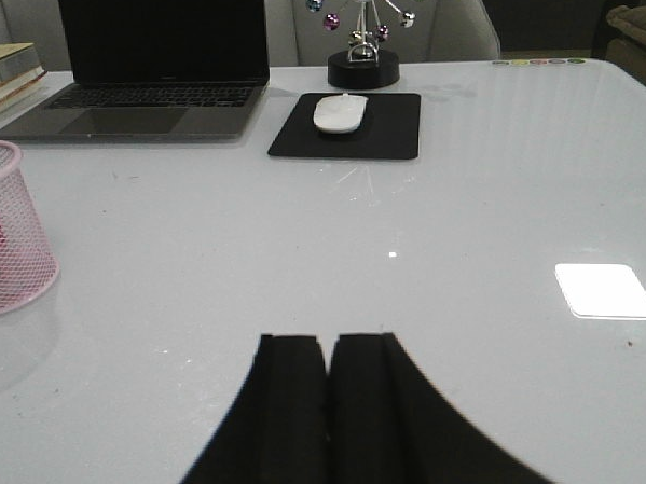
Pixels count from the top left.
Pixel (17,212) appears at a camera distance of 0.365 metres.
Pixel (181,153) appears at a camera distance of 0.595 metres.
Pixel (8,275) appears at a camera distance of 0.370 metres.
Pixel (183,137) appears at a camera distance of 0.618 metres.
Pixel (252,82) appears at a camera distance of 0.769 metres.
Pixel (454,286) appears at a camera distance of 0.381 metres.
